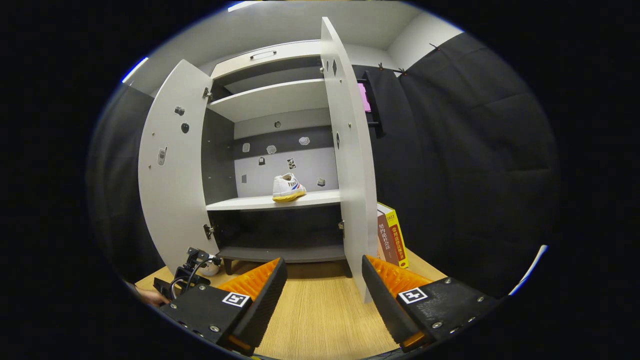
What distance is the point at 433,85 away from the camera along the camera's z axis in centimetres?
67.4

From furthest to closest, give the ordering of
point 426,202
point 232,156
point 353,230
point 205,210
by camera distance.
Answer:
point 426,202, point 232,156, point 205,210, point 353,230

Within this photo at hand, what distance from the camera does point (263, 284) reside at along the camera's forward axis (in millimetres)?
95

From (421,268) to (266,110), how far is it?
104.7 cm

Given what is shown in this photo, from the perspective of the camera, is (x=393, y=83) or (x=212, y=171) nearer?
(x=212, y=171)

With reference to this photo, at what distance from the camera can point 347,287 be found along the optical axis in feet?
1.351

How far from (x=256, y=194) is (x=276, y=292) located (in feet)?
2.380

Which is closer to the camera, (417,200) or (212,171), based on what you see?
(212,171)

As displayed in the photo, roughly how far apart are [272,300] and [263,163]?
0.742 m

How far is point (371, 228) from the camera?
0.614 ft

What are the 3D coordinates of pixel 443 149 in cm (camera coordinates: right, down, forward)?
(75.8, -24.3, 74.9)

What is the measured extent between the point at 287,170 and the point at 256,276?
0.685m

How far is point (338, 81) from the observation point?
0.234m

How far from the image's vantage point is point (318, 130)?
74.9cm

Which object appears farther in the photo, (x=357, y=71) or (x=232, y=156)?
(x=357, y=71)

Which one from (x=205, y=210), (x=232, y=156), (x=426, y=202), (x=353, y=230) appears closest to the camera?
(x=353, y=230)

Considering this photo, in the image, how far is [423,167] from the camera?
0.920 meters

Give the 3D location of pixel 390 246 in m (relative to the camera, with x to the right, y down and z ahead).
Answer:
(0.265, 0.270, 0.520)

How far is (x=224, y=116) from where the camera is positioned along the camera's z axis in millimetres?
617

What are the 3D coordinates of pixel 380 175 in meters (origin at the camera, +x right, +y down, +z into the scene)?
(0.364, -0.060, 0.925)

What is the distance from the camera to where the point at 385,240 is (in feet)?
1.695

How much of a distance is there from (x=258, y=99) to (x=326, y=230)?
2.308ft

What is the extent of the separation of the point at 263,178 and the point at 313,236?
401 mm
